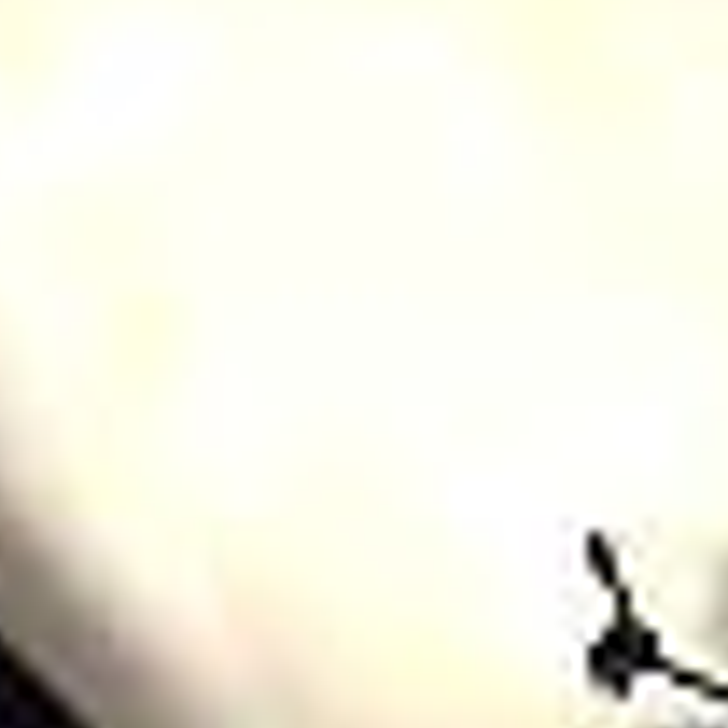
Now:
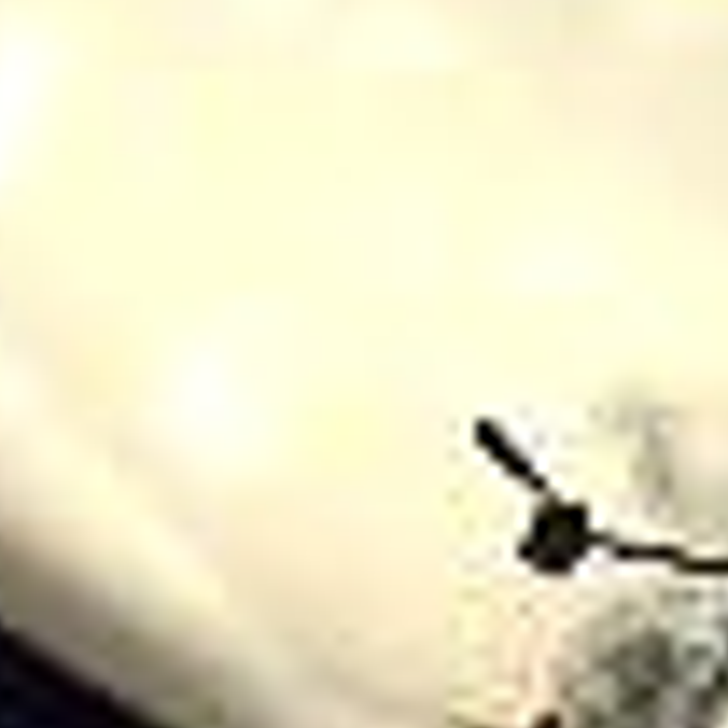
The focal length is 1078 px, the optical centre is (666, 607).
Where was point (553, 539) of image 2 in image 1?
[617, 656]
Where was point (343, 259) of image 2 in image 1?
[497, 342]
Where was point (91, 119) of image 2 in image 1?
[291, 144]
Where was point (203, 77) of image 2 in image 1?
[429, 138]
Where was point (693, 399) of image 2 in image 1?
out of view
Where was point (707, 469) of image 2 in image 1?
out of view
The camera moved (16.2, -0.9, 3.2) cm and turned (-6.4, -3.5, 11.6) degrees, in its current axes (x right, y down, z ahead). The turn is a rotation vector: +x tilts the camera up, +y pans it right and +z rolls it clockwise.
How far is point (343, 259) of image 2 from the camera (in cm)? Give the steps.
Same point in image 1: (497, 342)
Lens distortion: too large to triangulate
Depth by eye ≈ 109.7 cm
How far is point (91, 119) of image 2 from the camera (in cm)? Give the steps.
Same point in image 1: (291, 144)
Lens distortion: too large to triangulate
Depth by eye ≈ 95.9 cm
